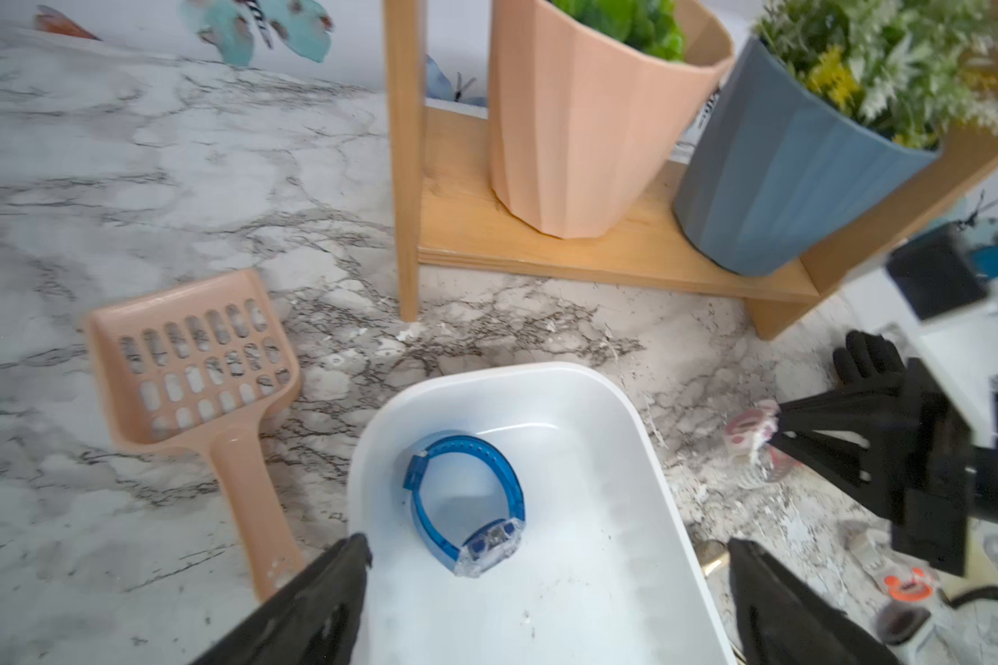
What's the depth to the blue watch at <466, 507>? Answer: 238 mm
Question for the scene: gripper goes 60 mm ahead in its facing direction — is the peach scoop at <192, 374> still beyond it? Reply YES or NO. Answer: YES
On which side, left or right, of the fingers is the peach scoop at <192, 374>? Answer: Left
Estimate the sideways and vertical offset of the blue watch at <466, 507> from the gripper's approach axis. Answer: 49 mm to the left, 106 mm down
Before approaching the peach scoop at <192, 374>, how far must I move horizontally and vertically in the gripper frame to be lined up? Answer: 220 mm to the left, 34 mm down
